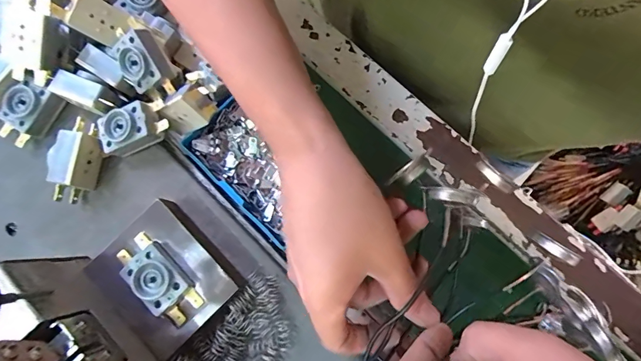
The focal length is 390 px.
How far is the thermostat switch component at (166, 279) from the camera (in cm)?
24.1
